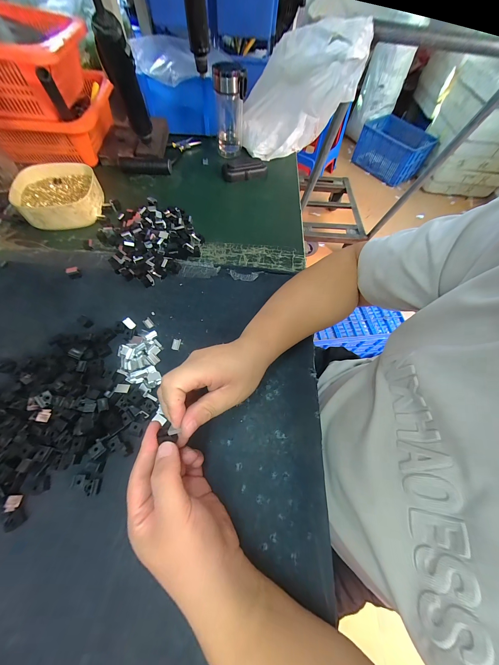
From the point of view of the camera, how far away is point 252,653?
0.164 meters

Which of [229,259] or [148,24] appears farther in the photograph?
[148,24]

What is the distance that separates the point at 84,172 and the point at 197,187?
23.4 cm

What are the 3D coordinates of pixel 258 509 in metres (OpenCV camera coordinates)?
(0.010, 0.199, 0.261)

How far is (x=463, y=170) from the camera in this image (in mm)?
1791

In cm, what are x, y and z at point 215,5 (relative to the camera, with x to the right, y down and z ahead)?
(-8.3, -80.2, 56.7)

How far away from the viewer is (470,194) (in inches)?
76.08

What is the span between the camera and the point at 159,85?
566 millimetres

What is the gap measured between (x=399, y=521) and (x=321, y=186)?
1.743 metres

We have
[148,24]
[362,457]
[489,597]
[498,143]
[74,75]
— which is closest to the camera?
[489,597]

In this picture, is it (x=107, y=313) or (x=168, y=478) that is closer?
(x=168, y=478)

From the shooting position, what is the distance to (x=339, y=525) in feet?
0.906

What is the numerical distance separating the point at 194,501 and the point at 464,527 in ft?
0.735

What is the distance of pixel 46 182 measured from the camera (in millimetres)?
482

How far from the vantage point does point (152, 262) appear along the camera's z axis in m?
0.397

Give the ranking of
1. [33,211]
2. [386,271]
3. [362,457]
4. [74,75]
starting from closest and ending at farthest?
[362,457]
[386,271]
[33,211]
[74,75]

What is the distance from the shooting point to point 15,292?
376mm

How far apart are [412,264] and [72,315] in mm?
479

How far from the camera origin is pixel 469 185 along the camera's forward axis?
1.875 meters

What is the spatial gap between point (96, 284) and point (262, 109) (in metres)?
0.567

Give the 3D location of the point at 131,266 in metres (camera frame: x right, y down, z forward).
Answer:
(-0.202, -0.113, 0.396)

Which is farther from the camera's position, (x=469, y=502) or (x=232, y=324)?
(x=232, y=324)

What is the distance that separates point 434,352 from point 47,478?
0.443 metres
